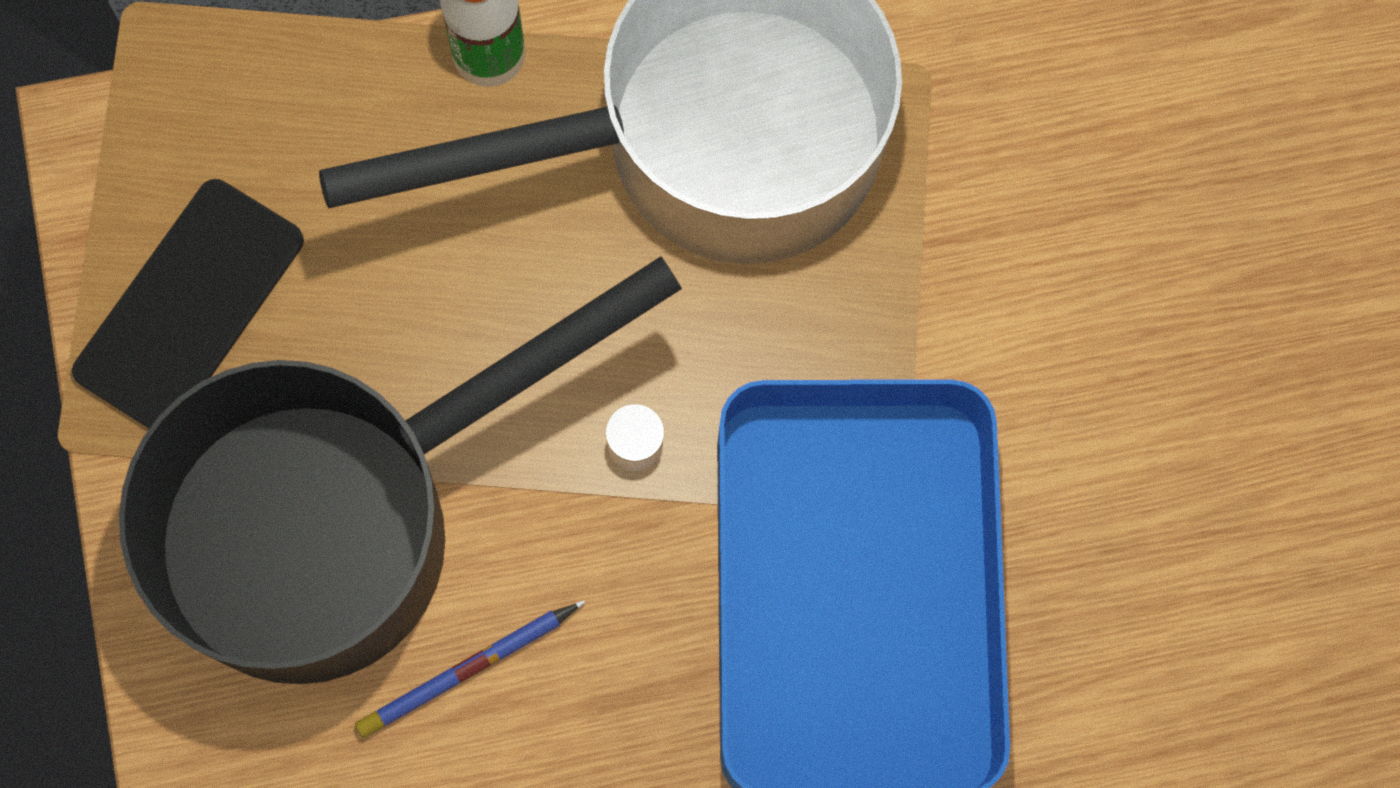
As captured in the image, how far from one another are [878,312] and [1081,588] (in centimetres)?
20.3

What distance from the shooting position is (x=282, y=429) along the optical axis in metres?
1.316

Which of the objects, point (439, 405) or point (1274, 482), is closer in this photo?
point (439, 405)

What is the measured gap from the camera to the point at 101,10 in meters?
2.136

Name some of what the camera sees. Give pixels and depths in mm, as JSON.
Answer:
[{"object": "pen", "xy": [463, 670], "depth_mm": 1279}, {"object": "cylinder", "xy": [635, 437], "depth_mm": 1292}]

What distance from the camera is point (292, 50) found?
137.8 cm

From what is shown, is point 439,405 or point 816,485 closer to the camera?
point 439,405

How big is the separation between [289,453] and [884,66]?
1.365 feet

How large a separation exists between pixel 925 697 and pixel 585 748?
19.7 cm

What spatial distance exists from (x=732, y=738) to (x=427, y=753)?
0.572 ft

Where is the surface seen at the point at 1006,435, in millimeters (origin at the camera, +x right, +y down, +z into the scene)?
(182, 25, 1329)

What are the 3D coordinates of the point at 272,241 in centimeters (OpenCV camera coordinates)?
(-25.6, -9.1, 133.9)

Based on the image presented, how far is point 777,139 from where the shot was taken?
53.75 inches

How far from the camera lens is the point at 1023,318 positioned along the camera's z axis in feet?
4.417

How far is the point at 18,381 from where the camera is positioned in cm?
204.7

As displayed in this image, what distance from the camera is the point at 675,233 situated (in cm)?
133.0

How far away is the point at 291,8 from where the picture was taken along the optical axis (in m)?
1.933
